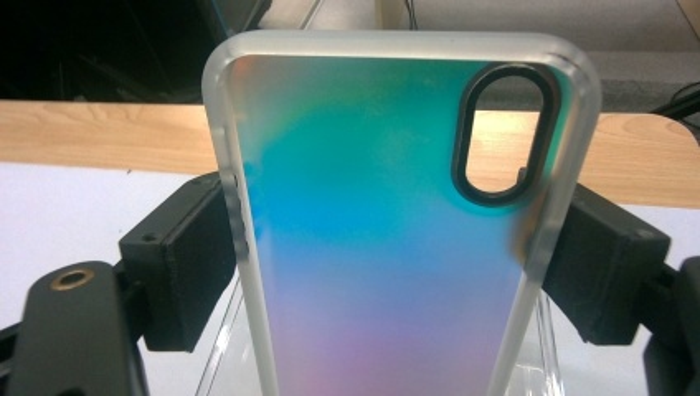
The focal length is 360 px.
Question: How far is the spot at pixel [382, 218] from me, looking through this camera? Answer in cm.
Answer: 8 centimeters

Question: From where this photo was taken, how far away is the iridescent teal-to-pink phone case at pixel [372, 230]? Answer in cm.
Answer: 8 centimeters

Question: Let me know the depth of the spot at pixel [410, 114]. Answer in cm.
Answer: 7 centimeters

Question: Can you tell me which is farther away, the spot at pixel [377, 254] or the spot at pixel [179, 179]?
Answer: the spot at pixel [179, 179]

Question: In this picture, how far from the camera is the spot at pixel [652, 131]? Answer in cm.
Answer: 26 centimeters

Question: What is the depth value of the spot at pixel [677, 259]? Answer in cm.
Answer: 19 centimeters

Question: what is distance of the spot at pixel [139, 210] to the camera
Answer in cm.
Answer: 25 centimeters

